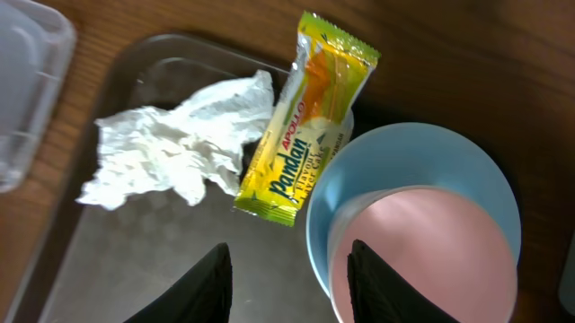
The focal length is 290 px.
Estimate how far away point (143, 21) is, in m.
0.221
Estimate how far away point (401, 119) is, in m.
0.218
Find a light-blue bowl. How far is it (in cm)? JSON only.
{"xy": [406, 153], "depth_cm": 17.2}
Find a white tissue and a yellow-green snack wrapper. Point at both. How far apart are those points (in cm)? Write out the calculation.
White tissue: pixel (166, 149), depth ≈ 18.6 cm
Yellow-green snack wrapper: pixel (308, 133), depth ≈ 20.1 cm
Gap in the image plane ≈ 9.3 cm
Depth gap = 20.1 − 18.6 = 1.5 cm
Distance = √(gap in the image plane² + depth gap²) = √(9.3² + 1.5²) = 9.4 cm
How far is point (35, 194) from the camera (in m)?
0.211
